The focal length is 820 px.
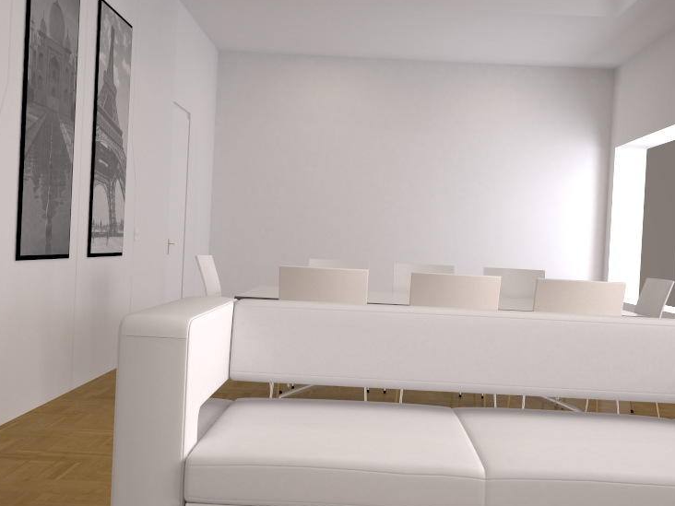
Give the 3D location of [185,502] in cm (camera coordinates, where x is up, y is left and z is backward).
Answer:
(-64, 39, -208)

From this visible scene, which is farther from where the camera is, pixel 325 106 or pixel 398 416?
pixel 325 106

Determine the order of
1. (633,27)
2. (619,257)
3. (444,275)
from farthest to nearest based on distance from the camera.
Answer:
(619,257) > (633,27) > (444,275)

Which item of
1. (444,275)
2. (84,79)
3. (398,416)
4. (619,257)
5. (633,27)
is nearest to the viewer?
(398,416)

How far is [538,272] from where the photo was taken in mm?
6313

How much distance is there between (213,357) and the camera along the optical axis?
7.80 ft

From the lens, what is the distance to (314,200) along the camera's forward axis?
35.3 ft

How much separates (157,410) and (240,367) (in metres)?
0.62

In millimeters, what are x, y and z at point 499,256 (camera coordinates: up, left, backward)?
(-49, -2122, -10674)

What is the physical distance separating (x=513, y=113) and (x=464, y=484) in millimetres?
9180

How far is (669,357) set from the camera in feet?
8.60

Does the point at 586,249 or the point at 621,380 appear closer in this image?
the point at 621,380

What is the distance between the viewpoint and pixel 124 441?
2054 mm

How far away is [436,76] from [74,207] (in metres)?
6.45

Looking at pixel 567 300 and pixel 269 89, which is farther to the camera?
pixel 269 89

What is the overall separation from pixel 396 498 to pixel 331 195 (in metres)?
8.84

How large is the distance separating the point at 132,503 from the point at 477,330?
1200mm

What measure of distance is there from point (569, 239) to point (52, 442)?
8013 mm

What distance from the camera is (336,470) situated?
203cm

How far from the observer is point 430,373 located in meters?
2.64

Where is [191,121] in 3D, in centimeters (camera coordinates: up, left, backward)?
(151, 167, -939)

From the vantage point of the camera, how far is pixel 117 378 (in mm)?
2060

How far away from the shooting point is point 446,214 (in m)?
10.7
